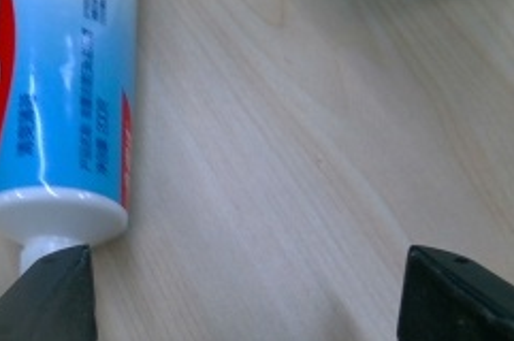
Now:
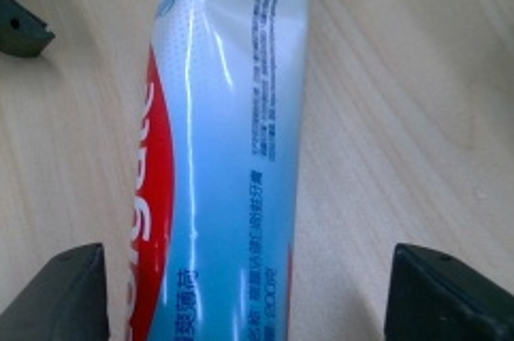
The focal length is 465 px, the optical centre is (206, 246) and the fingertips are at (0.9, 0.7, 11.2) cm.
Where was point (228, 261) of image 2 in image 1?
[62, 88]
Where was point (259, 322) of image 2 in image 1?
[90, 134]
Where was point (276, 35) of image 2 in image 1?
out of view
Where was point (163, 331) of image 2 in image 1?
[8, 141]
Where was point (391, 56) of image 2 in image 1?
out of view
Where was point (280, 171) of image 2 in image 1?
[111, 34]
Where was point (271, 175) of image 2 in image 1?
[102, 35]
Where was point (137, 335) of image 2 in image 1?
out of view
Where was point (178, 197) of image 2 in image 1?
[18, 44]
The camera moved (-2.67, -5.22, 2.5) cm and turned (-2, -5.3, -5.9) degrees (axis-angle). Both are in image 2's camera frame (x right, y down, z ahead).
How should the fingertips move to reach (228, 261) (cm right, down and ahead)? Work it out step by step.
In image 1: (62, 88)
Lens distortion: small
Without the rotation = (62, 88) rotated by (2, 5.3, 5.9) degrees = (124, 62)
Parallax in y = 62 - 261 = -199 px
Pixels from centre = 62 - 246 = -184 px
Depth = (focal length * move down - pixels from centre * move ahead) / parallax = (465 * (-5.22) - (-184) * 2.5) / (-199) = (-2427.3 - (-460)) / (-199) = -1967.3 / (-199) = 9.9 cm
Right of the camera = (x - centre x) * depth / focal length = (228 - 206) * 9.9 / 465 = 0.5 cm
Down from the camera = (y - centre y) * depth / focal length = (261 - 246) * 9.9 / 465 = 0.3 cm
Offset = (right, down, depth) - fingertips = (0.5, 0.3, 9.9) - (0.9, 0.7, 11.2) = (-0.4, -0.4, -1.3) cm
If I closed now, would that point be between the fingertips? yes
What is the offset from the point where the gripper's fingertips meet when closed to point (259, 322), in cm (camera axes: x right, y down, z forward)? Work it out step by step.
In image 1: (90, 134)
Lens distortion: small
Without the rotation = (90, 134) rotated by (2, 5.3, 5.9) degrees = (147, 110)
Parallax in y = 110 - 322 = -212 px
Pixels from centre = 110 - 246 = -136 px
Depth = (focal length * move down - pixels from centre * move ahead) / parallax = (465 * (-5.22) - (-136) * 2.5) / (-212) = (-2427.3 - (-340)) / (-212) = -2087.3 / (-212) = 9.8 cm
Right of the camera = (x - centre x) * depth / focal length = (259 - 206) * 9.8 / 465 = 1.1 cm
Down from the camera = (y - centre y) * depth / focal length = (322 - 246) * 9.8 / 465 = 1.6 cm
Offset = (right, down, depth) - fingertips = (1.1, 1.6, 9.8) - (0.9, 0.7, 11.2) = (0.2, 0.9, -1.4) cm
If I closed now, would that point be between the fingertips? yes
